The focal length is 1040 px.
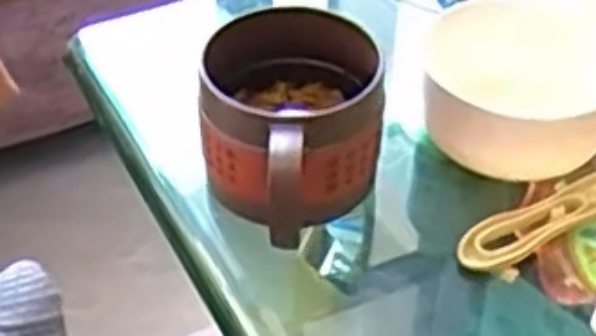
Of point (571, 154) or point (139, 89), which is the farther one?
point (139, 89)

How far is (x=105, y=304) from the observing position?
109.0 cm

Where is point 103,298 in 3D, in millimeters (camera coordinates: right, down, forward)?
(-207, 140, 1104)

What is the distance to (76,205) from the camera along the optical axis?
1193mm

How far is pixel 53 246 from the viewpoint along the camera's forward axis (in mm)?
1154

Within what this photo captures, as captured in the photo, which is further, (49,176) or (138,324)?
(49,176)

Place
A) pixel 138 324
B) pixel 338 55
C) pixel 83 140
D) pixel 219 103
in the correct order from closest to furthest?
pixel 219 103, pixel 338 55, pixel 138 324, pixel 83 140

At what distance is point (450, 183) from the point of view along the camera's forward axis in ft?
2.026

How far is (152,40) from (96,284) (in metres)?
0.479

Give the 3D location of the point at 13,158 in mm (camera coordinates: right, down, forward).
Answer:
(-335, -12, 1218)

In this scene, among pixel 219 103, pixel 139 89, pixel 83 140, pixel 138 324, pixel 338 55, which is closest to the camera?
pixel 219 103

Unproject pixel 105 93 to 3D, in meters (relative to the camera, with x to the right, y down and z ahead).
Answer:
(-0.132, -0.051, 0.710)

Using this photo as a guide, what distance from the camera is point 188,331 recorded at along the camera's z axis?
1.072 metres

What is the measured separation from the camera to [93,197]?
119.7 centimetres

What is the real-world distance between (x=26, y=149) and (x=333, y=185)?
760mm

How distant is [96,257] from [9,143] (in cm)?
16.5

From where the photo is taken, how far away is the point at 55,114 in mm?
1166

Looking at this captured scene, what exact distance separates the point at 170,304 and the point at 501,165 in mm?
600

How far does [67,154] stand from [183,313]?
0.262 metres

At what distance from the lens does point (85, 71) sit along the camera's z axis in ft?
2.279

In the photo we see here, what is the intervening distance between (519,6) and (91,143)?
2.384 ft

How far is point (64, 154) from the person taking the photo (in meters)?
1.221
